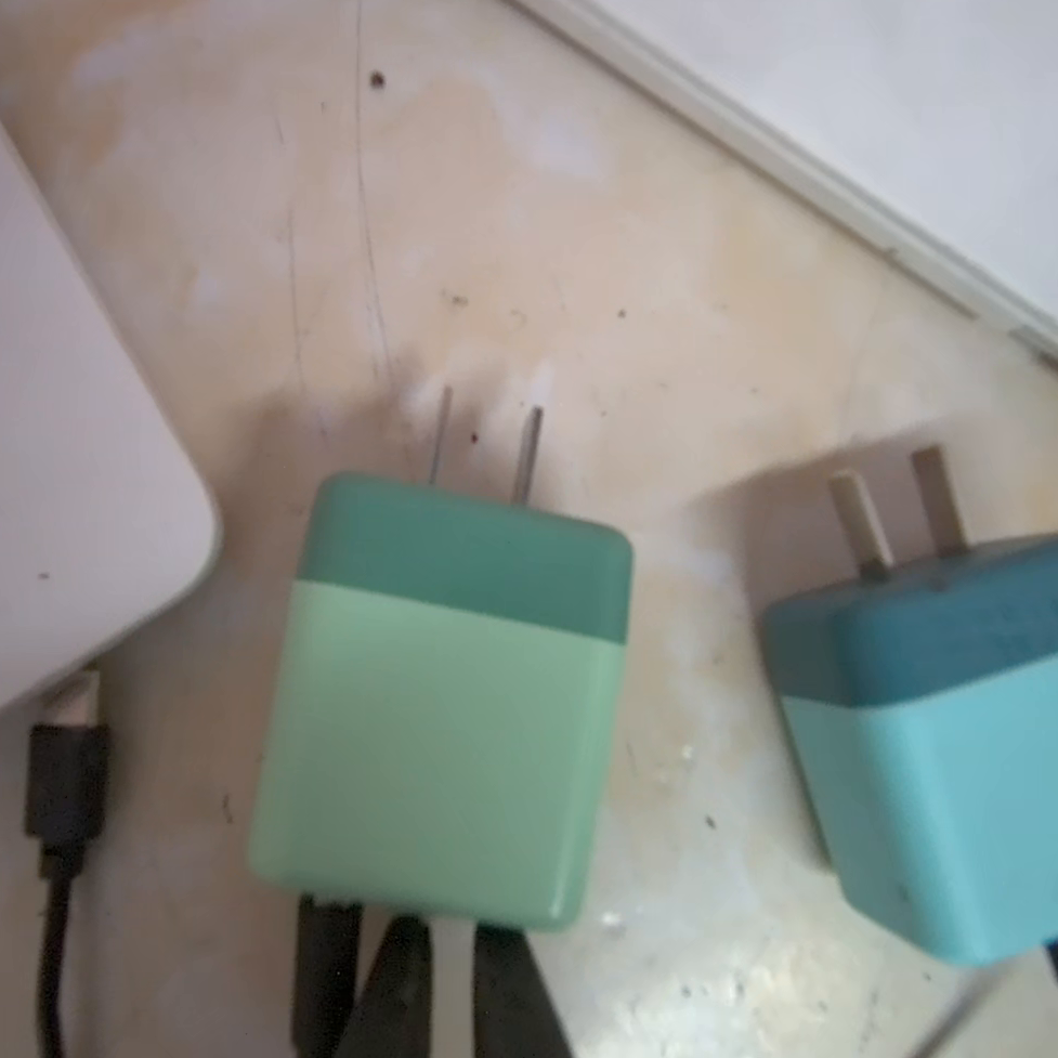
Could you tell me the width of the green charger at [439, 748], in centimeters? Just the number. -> 4.0
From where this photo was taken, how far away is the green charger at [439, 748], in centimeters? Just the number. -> 8.3
